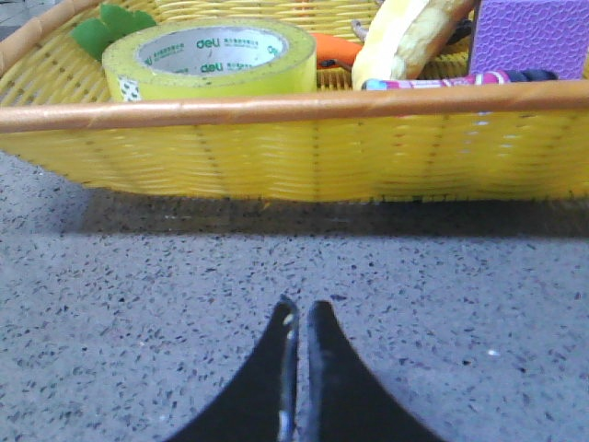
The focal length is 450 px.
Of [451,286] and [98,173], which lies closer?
[451,286]

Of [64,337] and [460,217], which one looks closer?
[64,337]

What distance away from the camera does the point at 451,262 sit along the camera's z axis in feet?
0.63

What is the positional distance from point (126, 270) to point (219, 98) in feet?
0.28

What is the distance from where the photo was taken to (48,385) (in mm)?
152

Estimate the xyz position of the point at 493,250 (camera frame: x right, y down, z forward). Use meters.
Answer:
(0.085, 0.017, 0.196)

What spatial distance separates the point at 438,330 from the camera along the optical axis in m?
0.17

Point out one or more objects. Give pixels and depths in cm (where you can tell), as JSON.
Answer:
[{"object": "tape", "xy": [211, 57], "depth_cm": 28.8}, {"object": "purple block", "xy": [535, 36], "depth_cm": 25.9}, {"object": "pink pen", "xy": [460, 81]}, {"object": "yellow basket", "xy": [295, 148], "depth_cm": 17.5}]

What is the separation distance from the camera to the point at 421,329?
0.17 metres

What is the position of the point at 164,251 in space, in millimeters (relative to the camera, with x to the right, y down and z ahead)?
(-60, 18, 201)

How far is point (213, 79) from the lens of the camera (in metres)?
0.20

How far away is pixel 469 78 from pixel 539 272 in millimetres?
89

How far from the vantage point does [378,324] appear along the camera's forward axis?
0.17 meters

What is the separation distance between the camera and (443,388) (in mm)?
147

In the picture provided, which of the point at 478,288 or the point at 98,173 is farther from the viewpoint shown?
the point at 98,173

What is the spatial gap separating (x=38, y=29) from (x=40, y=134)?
0.390 ft

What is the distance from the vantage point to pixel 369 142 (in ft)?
0.56

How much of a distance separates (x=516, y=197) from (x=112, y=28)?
264 millimetres
